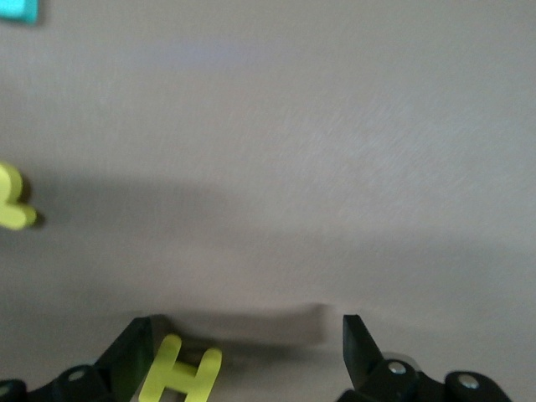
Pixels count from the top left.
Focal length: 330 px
What translation, sideways and vertical only, points the jaws at the yellow h-like letter near [168, 373]?

Left: 35 mm / down: 15 mm

